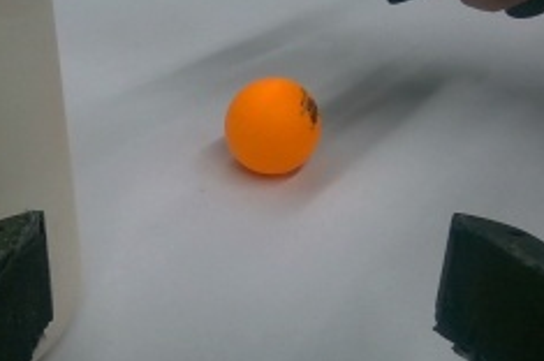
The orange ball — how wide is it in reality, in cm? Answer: Around 3.9cm
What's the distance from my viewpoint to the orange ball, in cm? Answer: Around 20.1cm
